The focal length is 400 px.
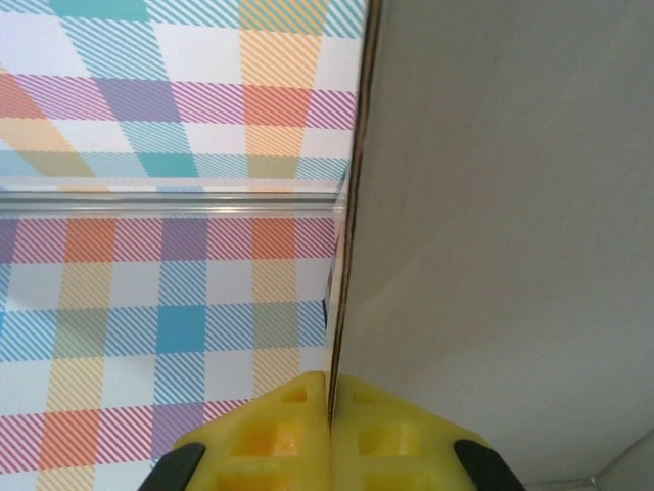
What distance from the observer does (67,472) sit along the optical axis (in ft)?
2.15

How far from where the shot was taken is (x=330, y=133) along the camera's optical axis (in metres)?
0.62

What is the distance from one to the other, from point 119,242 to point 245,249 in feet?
0.80

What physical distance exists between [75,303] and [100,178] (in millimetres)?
234

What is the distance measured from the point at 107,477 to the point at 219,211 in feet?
1.65

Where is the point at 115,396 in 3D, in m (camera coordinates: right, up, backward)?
(-0.361, -0.262, -0.698)

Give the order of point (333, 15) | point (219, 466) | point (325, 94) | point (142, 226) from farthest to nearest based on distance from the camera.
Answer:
point (142, 226)
point (325, 94)
point (333, 15)
point (219, 466)

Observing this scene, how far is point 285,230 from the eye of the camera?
2.732ft

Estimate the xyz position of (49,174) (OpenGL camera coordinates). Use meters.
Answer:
(-0.471, 0.125, -0.687)

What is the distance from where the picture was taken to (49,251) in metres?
0.75

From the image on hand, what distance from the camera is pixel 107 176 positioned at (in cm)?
70.9

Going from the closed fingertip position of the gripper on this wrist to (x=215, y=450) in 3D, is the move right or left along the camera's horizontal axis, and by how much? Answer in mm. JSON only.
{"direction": "left", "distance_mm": 18}

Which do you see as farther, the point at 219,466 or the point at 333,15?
the point at 333,15

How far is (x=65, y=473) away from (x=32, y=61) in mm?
624

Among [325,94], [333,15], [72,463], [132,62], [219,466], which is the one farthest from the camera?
[72,463]

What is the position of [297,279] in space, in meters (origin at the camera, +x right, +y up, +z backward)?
(-0.049, -0.066, -0.806)

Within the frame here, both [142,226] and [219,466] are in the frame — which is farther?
[142,226]

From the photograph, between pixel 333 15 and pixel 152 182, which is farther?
pixel 152 182

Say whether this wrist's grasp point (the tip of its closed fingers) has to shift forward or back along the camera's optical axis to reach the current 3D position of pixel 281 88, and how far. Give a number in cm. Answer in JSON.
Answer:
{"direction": "forward", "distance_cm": 41.8}

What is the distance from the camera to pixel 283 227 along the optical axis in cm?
83.4

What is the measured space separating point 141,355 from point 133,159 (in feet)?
1.14

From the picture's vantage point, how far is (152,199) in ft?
2.58

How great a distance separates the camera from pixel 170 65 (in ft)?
1.52

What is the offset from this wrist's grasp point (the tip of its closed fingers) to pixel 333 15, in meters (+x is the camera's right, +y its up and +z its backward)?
(0.010, 0.270, -0.313)

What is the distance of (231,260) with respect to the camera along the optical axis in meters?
0.80

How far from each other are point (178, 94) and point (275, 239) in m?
0.37

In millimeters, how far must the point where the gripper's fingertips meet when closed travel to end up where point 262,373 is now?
691
